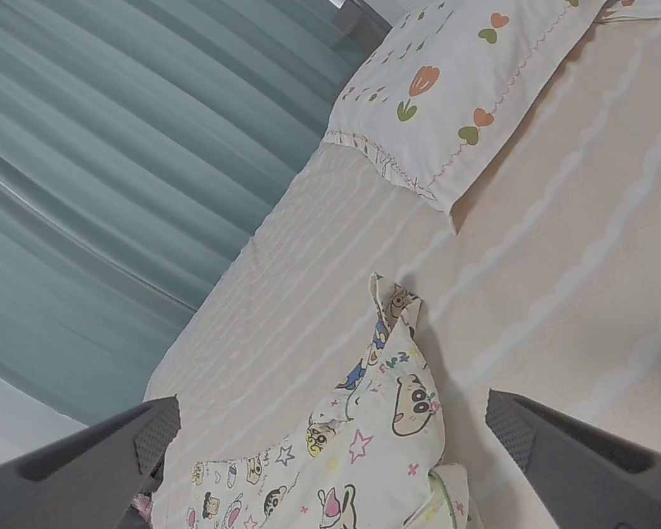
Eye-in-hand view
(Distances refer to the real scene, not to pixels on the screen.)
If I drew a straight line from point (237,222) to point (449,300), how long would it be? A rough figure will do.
140 centimeters
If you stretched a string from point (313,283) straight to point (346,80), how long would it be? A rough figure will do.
118 centimeters
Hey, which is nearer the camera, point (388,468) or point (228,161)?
point (388,468)
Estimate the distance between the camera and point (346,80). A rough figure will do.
136 centimeters
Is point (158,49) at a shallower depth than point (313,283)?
no
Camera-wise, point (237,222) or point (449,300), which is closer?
point (449,300)
